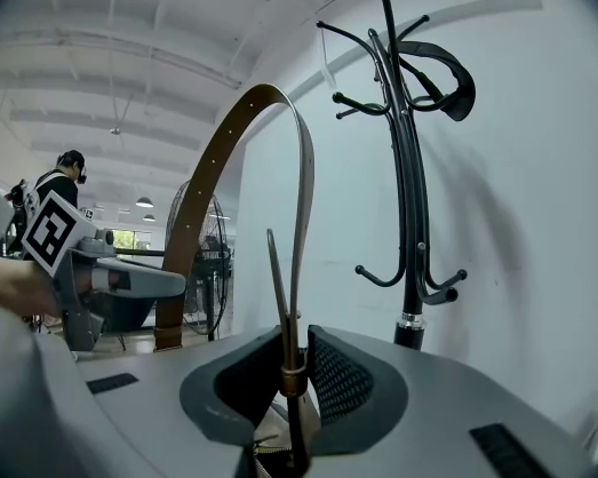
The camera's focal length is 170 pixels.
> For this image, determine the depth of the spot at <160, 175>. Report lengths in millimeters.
4105mm
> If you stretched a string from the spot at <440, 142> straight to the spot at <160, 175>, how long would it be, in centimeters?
605.9cm
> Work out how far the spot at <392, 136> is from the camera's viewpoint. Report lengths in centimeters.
28.6cm
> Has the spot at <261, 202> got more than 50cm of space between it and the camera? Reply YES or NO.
YES
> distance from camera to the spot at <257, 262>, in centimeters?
114.3cm
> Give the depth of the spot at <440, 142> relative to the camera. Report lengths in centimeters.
42.4cm
